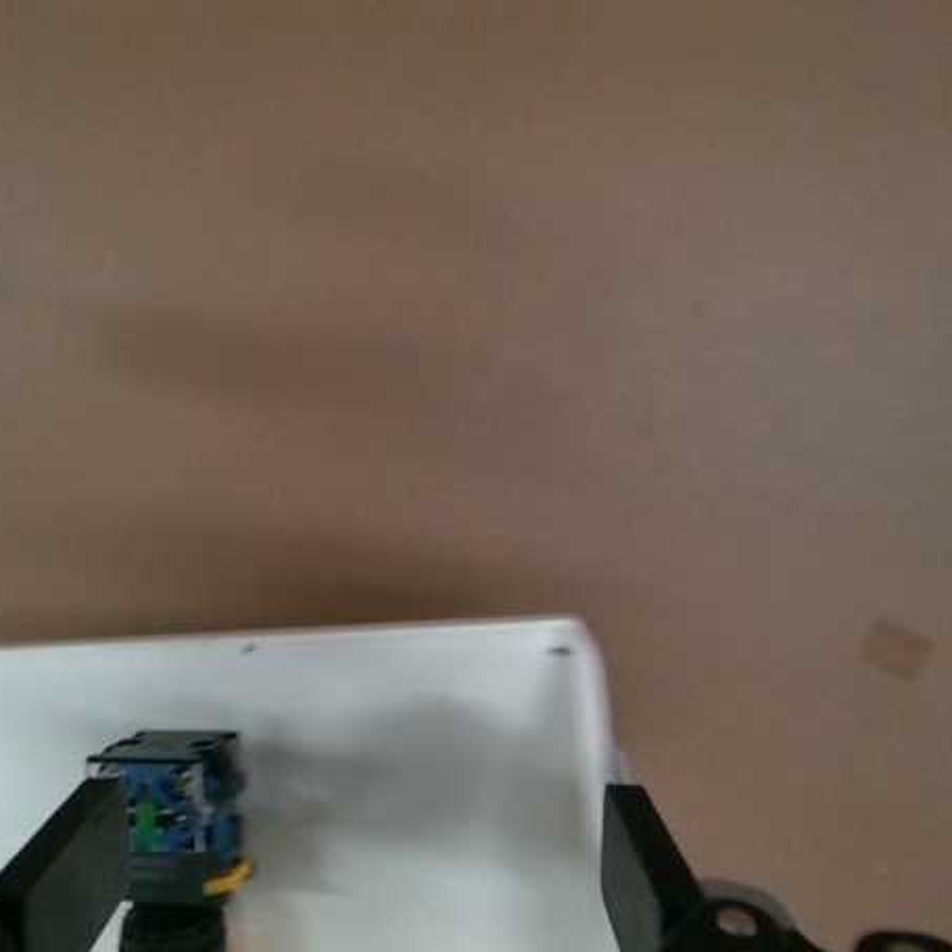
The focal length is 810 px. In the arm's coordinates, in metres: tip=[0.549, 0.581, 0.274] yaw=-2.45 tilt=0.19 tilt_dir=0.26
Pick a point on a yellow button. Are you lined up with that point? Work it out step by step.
Yellow button: pixel (230, 877)
Spot straight below the gripper: (428, 700)
Offset right in the image ≈ -0.059 m
Offset up in the image ≈ -0.054 m
Image right, in the arm's axes = (cos(yaw), sin(yaw)) = (cos(-2.45), sin(-2.45)) = (-0.770, -0.638)
Image up, in the arm's axes = (-sin(yaw), cos(yaw)) = (0.638, -0.770)
Move = offset right · image right + offset up · image up = -0.059 · (-0.770, -0.638) + (-0.054) · (0.638, -0.770) = (0.011, 0.079) m
Goal = tip + move = (0.549, 0.581) + (0.011, 0.079) = (0.560, 0.660) m
Distance to move = √(0.011² + 0.079²) = 0.080 m
Lined up (within 0.02 m)? 0.080 ≥ 0.02, so no
